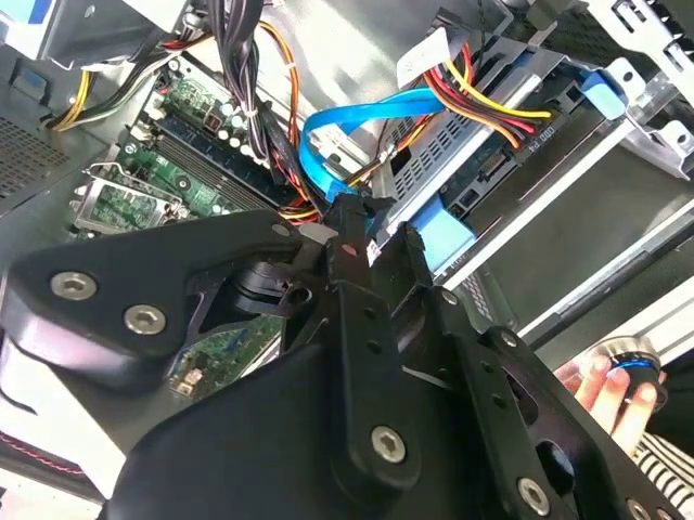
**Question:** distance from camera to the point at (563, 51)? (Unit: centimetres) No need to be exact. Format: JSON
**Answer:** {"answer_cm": 18}

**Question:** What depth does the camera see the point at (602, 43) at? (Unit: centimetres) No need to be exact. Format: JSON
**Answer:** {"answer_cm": 16}

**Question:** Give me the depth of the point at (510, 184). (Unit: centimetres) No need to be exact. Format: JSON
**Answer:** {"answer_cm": 18}

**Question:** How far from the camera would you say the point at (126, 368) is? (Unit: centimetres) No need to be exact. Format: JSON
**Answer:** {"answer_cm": 6}

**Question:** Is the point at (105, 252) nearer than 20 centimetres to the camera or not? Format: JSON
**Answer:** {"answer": true}

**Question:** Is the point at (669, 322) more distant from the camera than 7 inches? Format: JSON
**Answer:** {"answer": true}

